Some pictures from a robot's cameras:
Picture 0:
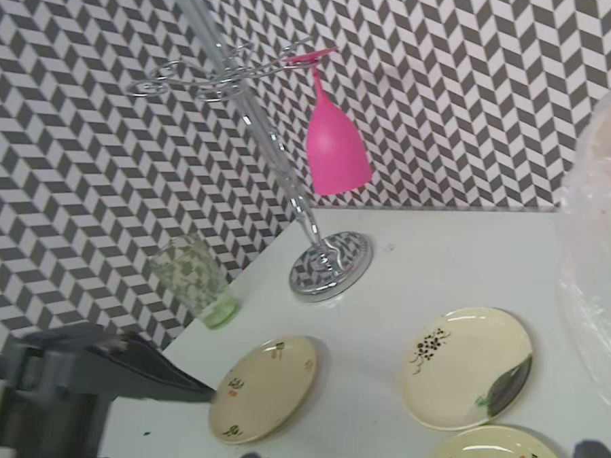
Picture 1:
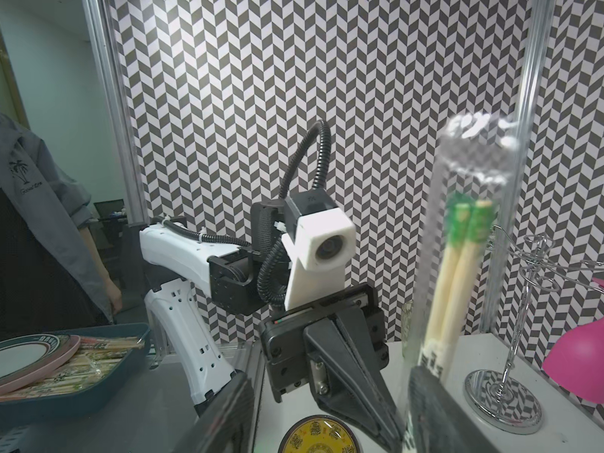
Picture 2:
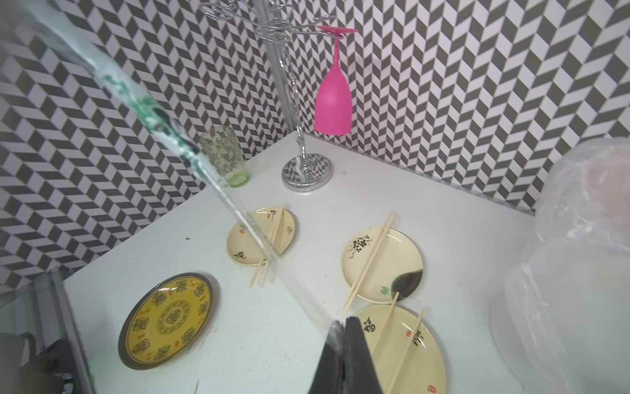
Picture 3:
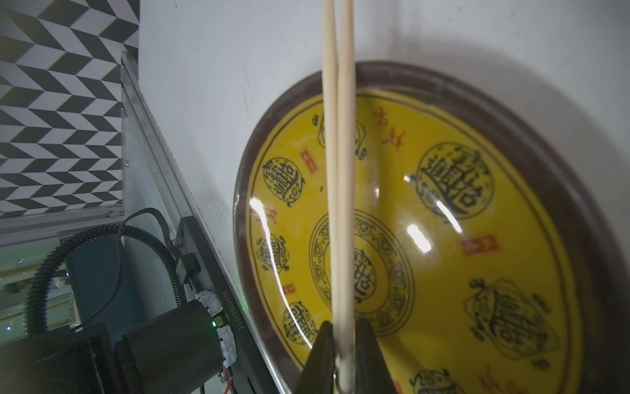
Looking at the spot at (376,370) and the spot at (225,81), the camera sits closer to the spot at (376,370).
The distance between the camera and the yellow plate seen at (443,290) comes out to 0.07 metres.
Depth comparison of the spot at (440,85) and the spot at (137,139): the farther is the spot at (137,139).
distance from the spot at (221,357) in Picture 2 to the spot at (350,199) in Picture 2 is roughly 0.40 metres
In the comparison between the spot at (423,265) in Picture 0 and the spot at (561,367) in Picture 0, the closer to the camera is the spot at (561,367) in Picture 0.
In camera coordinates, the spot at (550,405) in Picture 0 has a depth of 0.40 metres.
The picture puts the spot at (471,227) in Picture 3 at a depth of 0.06 metres.
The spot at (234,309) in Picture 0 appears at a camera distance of 0.78 metres.
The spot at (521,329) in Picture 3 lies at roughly 0.06 metres from the camera.
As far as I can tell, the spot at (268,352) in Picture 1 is 0.17 metres from the camera.
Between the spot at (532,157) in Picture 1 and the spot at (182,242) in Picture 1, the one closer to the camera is the spot at (182,242) in Picture 1.
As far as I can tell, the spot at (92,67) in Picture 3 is 0.25 metres from the camera.
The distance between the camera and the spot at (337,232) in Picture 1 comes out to 0.15 metres.
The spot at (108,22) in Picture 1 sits 0.58 metres from the camera.
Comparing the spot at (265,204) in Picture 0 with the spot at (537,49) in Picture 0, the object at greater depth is the spot at (265,204) in Picture 0.
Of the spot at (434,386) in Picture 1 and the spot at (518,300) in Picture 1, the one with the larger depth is the spot at (518,300) in Picture 1.
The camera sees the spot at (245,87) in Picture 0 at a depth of 0.87 metres.
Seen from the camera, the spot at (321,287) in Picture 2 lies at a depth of 0.41 metres.
